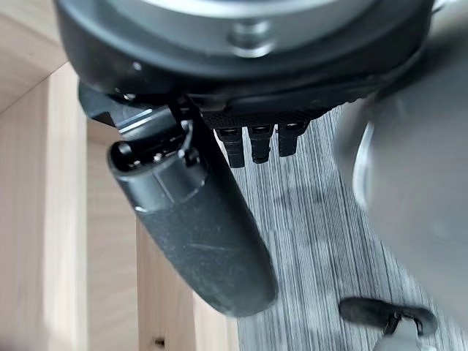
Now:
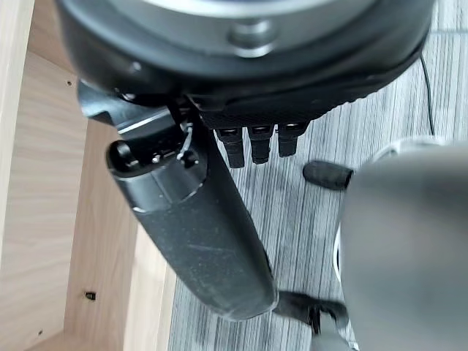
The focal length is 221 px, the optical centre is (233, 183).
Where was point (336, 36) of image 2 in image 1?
on the gripper
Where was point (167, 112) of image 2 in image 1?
on the gripper
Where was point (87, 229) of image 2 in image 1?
[148, 278]
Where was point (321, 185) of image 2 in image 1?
hidden
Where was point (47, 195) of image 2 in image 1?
[112, 252]
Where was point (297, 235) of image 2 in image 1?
[349, 243]
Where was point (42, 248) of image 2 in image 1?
[113, 303]
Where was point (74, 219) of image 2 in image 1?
[136, 271]
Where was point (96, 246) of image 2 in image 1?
[158, 292]
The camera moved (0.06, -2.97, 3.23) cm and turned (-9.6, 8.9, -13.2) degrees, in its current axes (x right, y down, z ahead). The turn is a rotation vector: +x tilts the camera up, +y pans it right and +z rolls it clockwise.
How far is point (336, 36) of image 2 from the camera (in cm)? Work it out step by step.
Match in image 1: it moves with the camera, so can't triangulate
Estimated depth ≈ 4.5 cm
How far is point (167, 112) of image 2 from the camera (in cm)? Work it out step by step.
Match in image 1: it moves with the camera, so can't triangulate
Estimated depth ≈ 5.9 cm
